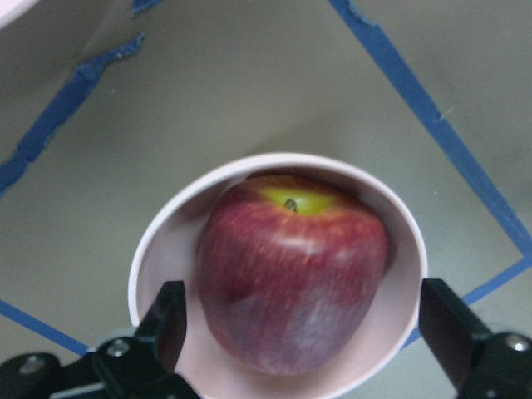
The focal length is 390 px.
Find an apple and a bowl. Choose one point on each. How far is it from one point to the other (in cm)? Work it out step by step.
Apple: at (293, 251), depth ~ 14.4 cm
Bowl: at (165, 255), depth ~ 17.4 cm
Offset across the image ~ 5.6 cm
Depth offset = 17.4 - 14.4 = 3.0 cm
Straight-line distance = sqrt(offset across the image**2 + depth offset**2) = sqrt(5.6**2 + 3.0**2) = 6.4 cm
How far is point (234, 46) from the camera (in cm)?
16.2
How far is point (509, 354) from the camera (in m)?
0.10
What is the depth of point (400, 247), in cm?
18.3
